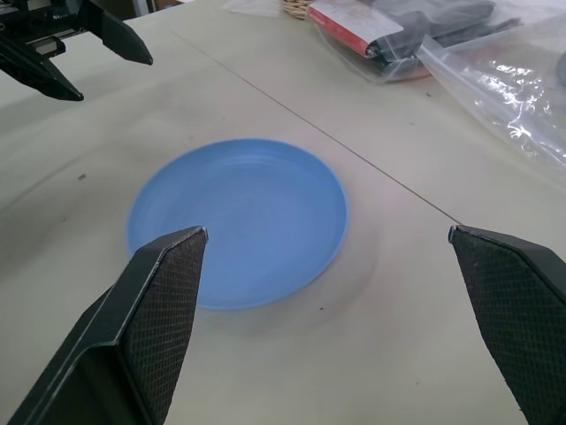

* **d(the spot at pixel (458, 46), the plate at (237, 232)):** 385 millimeters
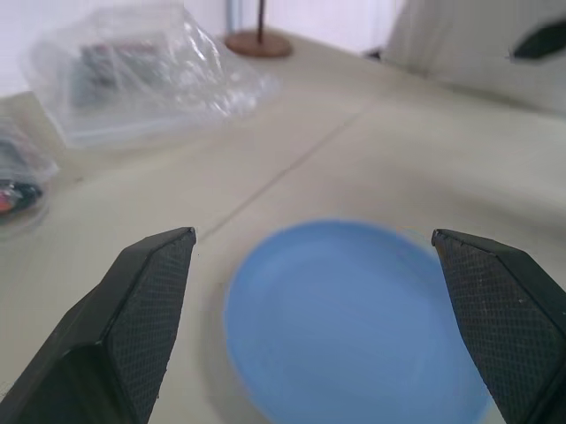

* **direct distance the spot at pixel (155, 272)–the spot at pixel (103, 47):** 524 millimeters
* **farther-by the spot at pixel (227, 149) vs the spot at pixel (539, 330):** 371 millimeters
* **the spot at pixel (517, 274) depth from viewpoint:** 70 millimeters
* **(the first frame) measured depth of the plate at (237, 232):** 314 millimeters
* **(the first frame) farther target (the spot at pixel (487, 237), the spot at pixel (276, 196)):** the spot at pixel (276, 196)
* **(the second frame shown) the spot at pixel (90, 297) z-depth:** 65 millimeters
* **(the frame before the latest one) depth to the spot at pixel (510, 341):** 75 millimeters
